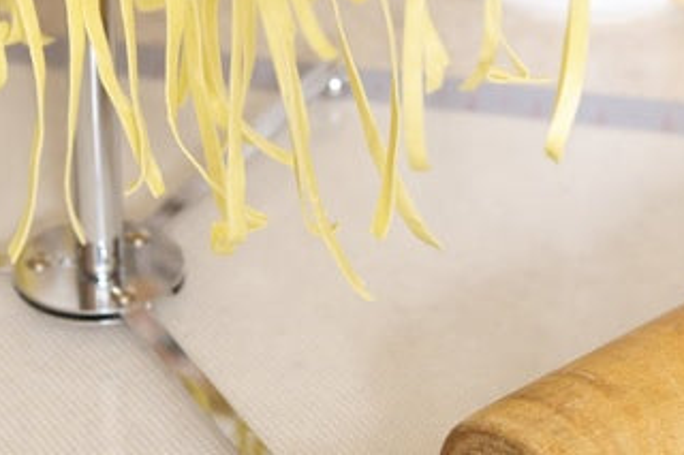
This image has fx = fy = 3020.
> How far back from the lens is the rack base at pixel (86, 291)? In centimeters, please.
~108.9 cm.
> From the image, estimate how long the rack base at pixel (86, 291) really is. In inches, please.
~2.5 in.
